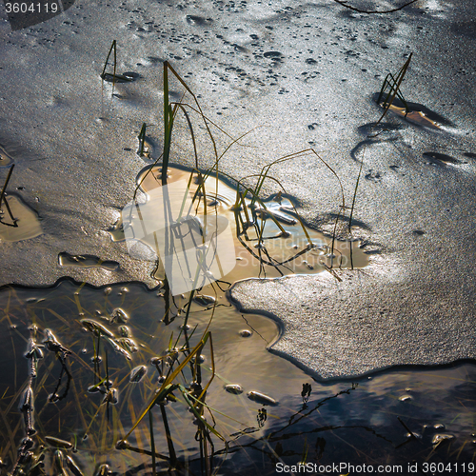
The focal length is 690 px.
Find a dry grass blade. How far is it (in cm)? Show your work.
Pixel: (169, 382)
Edge pixels: (123, 440), (209, 332)
Size in pixels = √((209 − 123)² + (440 − 332)²) = 138 px
Physical size ≈ 21.1 cm
Depth = focal length × physical size ÷ size in pixels = 690 × 21.1 ÷ 138 = 105.5 cm
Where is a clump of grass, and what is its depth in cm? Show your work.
Pixel: (393, 89)
Edge pixels: (378, 123), (411, 52)
Size in pixels = √((411 − 378)² + (123 − 52)²) = 78 px
Physical size ≈ 20.5 cm
Depth = focal length × physical size ÷ size in pixels = 690 × 20.5 ÷ 78 = 181.3 cm
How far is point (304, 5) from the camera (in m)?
2.304
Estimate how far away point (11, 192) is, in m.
1.476
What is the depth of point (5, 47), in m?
1.992
